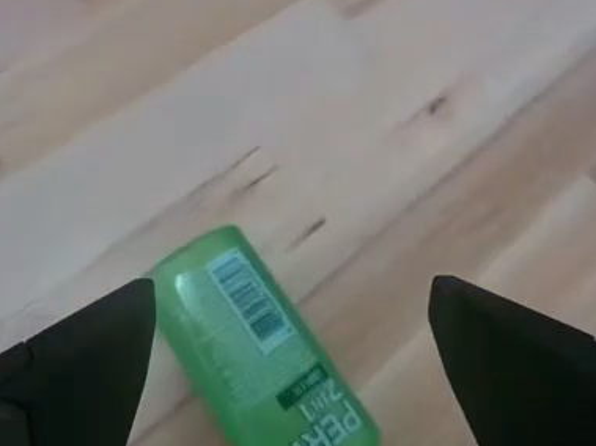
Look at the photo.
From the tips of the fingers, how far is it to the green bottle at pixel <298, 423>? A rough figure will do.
5 centimeters
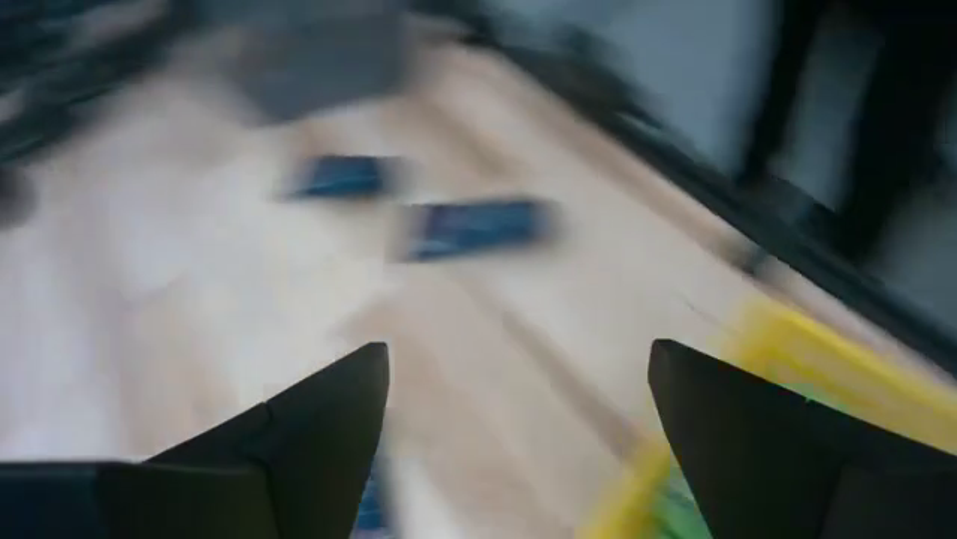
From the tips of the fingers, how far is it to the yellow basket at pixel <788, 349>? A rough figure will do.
17 centimeters
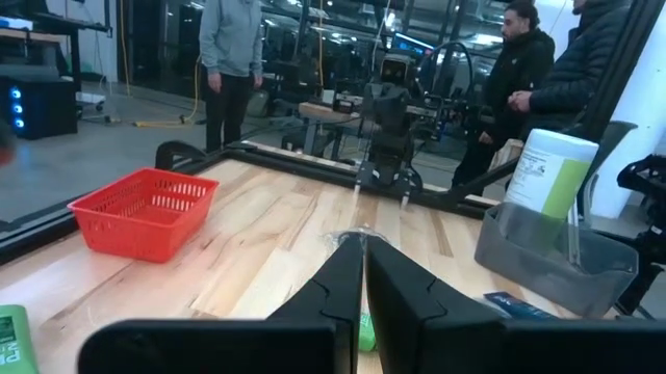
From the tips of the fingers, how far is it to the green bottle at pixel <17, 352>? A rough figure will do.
27 centimeters
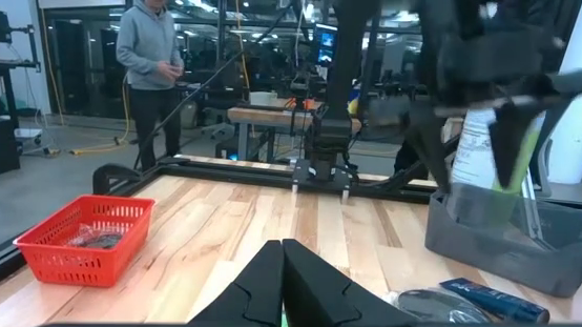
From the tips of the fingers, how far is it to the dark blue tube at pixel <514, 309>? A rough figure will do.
39 centimeters
